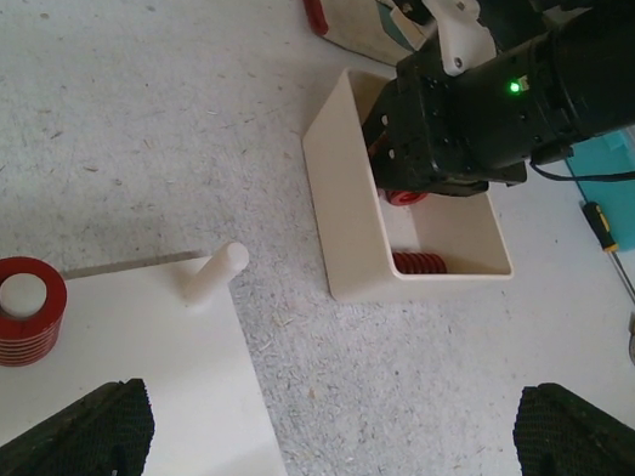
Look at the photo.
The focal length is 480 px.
Does the camera see the bare peg at (216, 273) from a shorter distance than the table at (122, 94)? (Y/N)
=> Y
Does the camera see point (453, 302) from a shorter distance than the seated spring at (15, 312)? (Y/N)
=> N
Does the camera see point (118, 374) from a shorter distance than point (418, 304)? (Y/N)
=> Y
Does the camera see point (520, 277) from a shorter distance than point (169, 332)? (Y/N)
=> N
Does the camera see point (237, 370) from a shorter distance than point (20, 318)? (Y/N)
=> N
